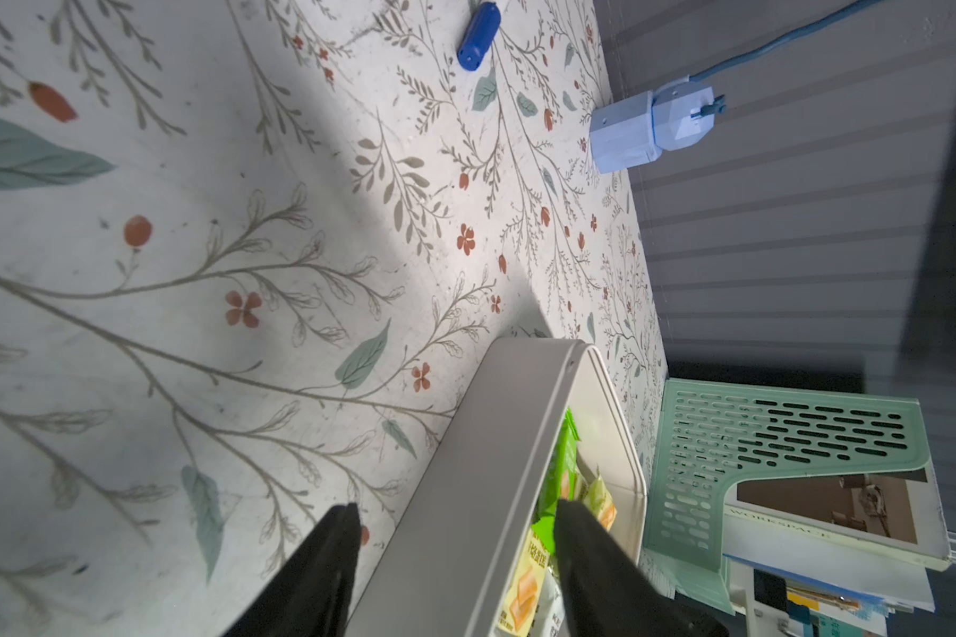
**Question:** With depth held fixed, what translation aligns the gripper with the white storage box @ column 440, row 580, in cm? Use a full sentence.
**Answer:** Relative to where the gripper currently aims, the white storage box lies 0.5 centimeters to the left and 6.6 centimeters down.

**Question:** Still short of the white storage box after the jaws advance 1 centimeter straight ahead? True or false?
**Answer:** True

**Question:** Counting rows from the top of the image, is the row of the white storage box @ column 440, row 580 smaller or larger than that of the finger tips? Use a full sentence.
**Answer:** The row number is larger for the white storage box @ column 440, row 580.

